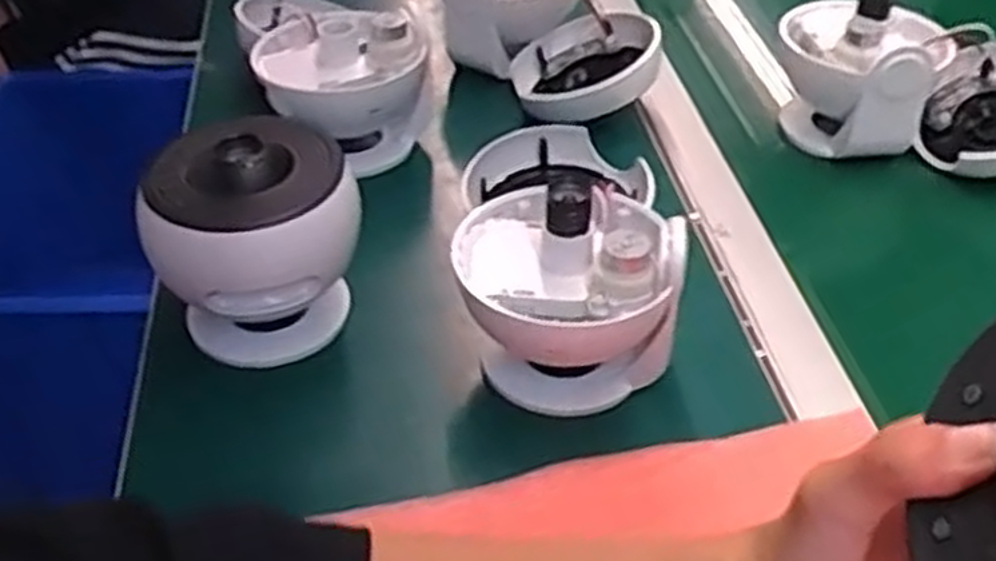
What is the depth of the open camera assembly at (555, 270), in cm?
54.3
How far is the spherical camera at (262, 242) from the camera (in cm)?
55.7
